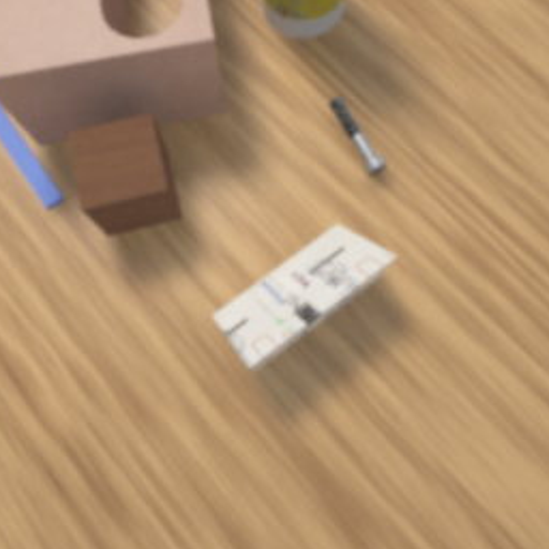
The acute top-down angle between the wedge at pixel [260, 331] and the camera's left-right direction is 37°.
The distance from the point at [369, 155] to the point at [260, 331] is 0.112 metres.
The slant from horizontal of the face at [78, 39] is 0°.
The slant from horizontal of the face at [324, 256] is 47°.
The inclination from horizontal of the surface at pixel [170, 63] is 90°.
